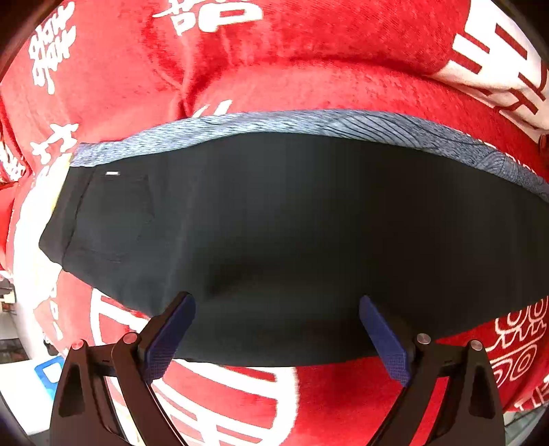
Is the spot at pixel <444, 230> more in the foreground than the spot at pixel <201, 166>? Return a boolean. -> true
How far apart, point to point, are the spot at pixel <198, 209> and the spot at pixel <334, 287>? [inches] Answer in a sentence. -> Between the spot at pixel <198, 209> and the spot at pixel <334, 287>, the distance is 4.6 in.
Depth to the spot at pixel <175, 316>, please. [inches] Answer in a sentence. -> The spot at pixel <175, 316> appears at a camera distance of 3.5 in.
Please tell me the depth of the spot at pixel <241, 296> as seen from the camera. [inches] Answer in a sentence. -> Looking through the camera, the spot at pixel <241, 296> is about 5.4 in away.
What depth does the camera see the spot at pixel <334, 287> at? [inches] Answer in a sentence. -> Measured from the camera, the spot at pixel <334, 287> is 5.1 in away.
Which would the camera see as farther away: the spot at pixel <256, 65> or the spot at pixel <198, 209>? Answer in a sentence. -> Of the spot at pixel <256, 65> and the spot at pixel <198, 209>, the one sitting further away is the spot at pixel <256, 65>.
